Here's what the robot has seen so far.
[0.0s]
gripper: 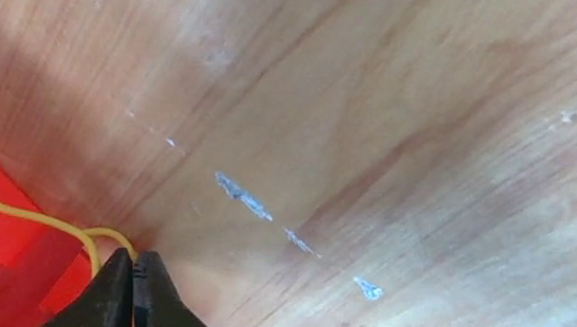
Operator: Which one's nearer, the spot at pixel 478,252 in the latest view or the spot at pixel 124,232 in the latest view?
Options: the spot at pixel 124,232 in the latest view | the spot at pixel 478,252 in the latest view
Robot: the spot at pixel 478,252 in the latest view
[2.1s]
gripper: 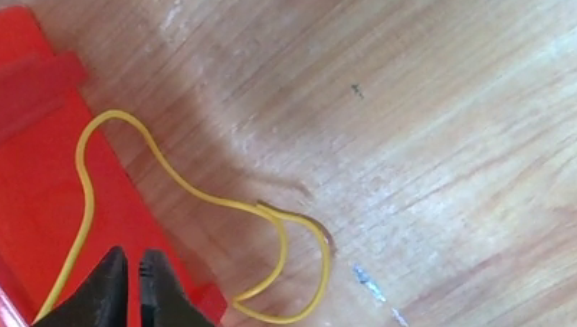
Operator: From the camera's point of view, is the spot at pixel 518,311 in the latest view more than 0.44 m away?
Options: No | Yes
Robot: No
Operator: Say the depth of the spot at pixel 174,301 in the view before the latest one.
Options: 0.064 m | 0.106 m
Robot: 0.106 m
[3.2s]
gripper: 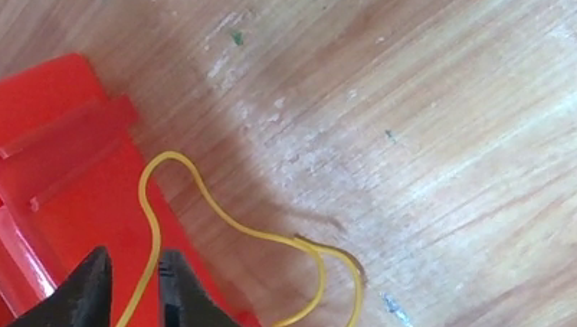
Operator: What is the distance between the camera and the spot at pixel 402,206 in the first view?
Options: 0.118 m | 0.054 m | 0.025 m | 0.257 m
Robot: 0.118 m
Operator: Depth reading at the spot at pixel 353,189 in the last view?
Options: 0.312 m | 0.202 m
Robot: 0.202 m
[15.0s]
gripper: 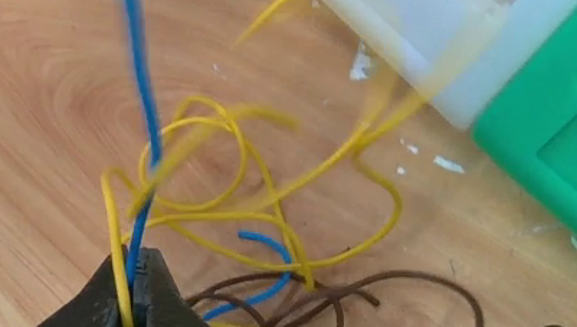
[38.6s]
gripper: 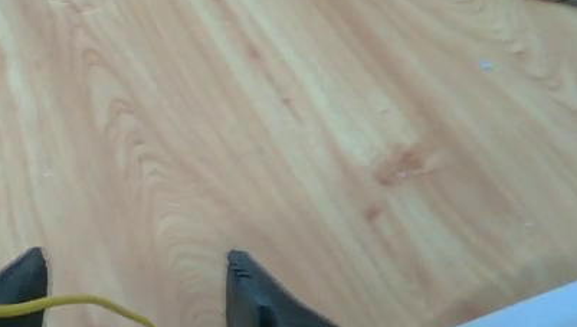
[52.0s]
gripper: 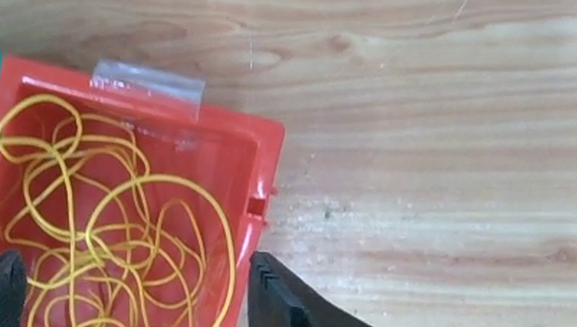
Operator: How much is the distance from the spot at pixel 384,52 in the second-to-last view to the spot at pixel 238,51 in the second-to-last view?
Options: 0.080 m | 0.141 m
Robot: 0.080 m
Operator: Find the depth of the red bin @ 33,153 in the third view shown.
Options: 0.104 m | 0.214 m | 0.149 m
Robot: 0.149 m
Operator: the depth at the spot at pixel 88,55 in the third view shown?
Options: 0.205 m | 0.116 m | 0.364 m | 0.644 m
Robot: 0.205 m
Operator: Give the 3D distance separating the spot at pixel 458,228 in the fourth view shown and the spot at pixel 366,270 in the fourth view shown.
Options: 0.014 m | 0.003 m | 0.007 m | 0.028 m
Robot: 0.028 m
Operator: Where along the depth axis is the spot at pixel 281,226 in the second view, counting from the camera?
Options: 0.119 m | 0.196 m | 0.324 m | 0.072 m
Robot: 0.196 m
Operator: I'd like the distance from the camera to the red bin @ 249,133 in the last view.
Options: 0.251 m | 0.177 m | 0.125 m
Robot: 0.251 m
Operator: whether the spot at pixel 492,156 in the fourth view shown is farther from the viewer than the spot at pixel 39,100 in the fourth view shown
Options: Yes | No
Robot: No
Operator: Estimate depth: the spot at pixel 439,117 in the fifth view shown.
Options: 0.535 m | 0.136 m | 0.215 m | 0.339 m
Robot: 0.339 m
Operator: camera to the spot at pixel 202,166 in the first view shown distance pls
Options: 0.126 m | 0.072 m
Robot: 0.126 m
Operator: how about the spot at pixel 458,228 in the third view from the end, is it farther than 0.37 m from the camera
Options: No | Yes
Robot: No
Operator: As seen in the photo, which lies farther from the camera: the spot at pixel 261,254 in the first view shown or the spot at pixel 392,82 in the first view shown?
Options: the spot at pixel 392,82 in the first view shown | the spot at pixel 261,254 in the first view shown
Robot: the spot at pixel 261,254 in the first view shown
